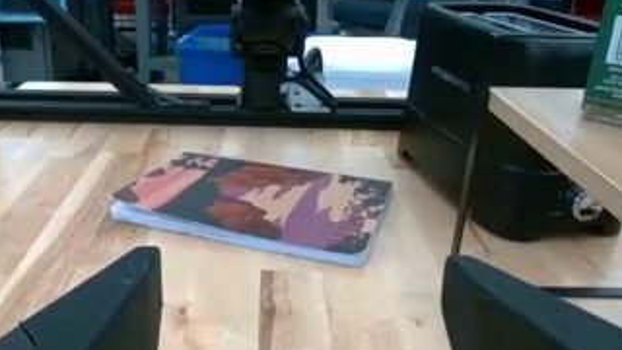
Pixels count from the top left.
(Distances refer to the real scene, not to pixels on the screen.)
The segment joining point 496,210 and point 385,183 has a length of 109 millimetres.
Of point 393,12 and point 496,210, the one farther from the camera is point 393,12.
In the real scene, point 444,172 and point 265,47 are separated by 258 millimetres, point to point.
Measured from the camera, point 444,172 is 598 millimetres away.
